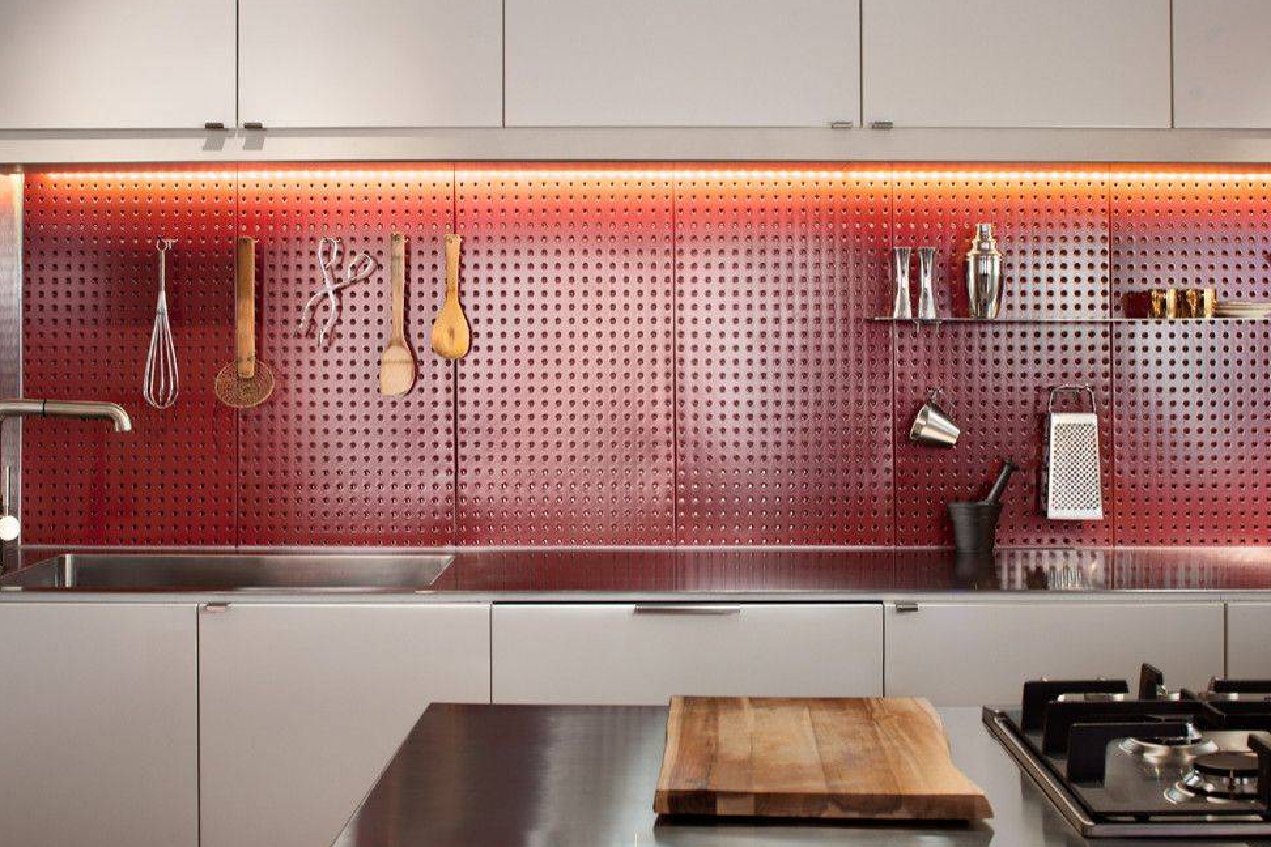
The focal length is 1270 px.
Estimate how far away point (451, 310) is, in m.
3.045
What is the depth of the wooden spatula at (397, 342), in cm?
307.2
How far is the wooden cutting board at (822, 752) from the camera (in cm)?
119.5
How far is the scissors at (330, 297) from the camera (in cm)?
310.2
